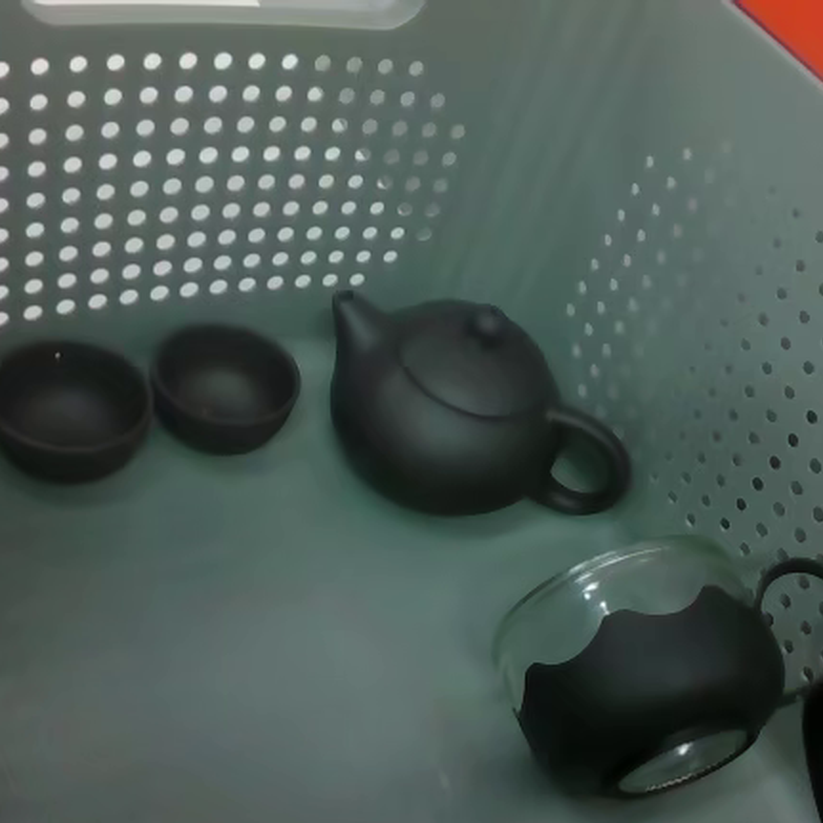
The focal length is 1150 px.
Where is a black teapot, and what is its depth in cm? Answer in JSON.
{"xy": [453, 421], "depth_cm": 37.0}
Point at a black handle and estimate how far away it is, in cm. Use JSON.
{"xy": [554, 495], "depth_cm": 40.8}
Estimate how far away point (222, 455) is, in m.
0.38
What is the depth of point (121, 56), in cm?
30.7
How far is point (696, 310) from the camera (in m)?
0.37
